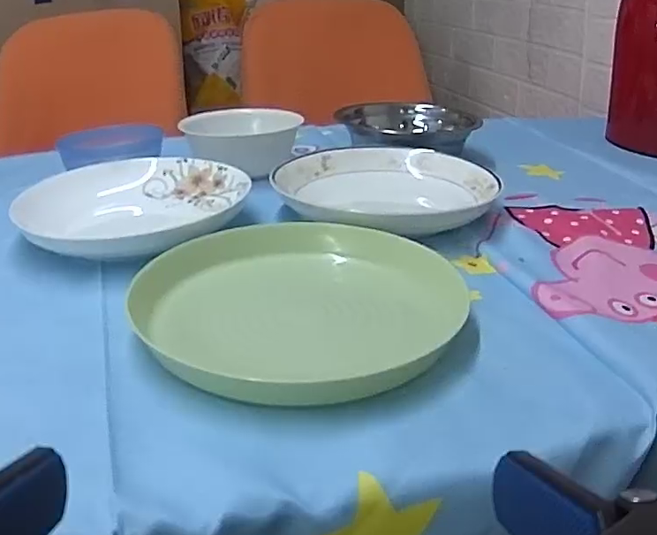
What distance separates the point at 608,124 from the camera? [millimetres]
780
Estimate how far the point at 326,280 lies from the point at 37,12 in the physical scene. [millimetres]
1224
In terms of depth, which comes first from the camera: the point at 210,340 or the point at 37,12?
point at 210,340
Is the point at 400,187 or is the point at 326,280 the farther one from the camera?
point at 400,187
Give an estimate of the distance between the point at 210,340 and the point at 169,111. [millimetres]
861
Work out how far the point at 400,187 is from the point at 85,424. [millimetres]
359
